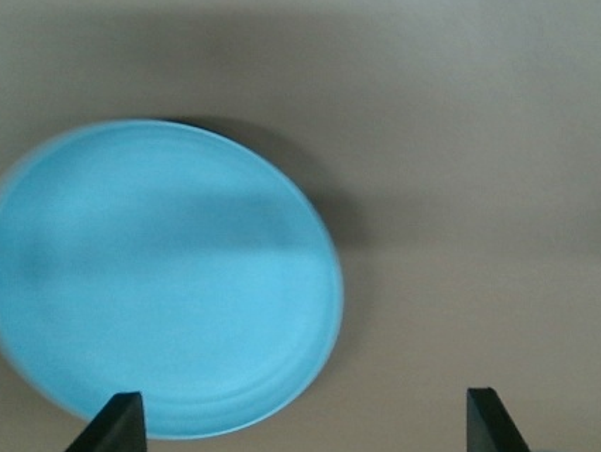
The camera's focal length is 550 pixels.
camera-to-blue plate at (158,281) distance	0.337 m
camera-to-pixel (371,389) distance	0.360 m
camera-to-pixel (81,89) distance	0.297 m
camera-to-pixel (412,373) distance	0.353 m
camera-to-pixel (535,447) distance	0.370 m
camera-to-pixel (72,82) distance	0.295 m
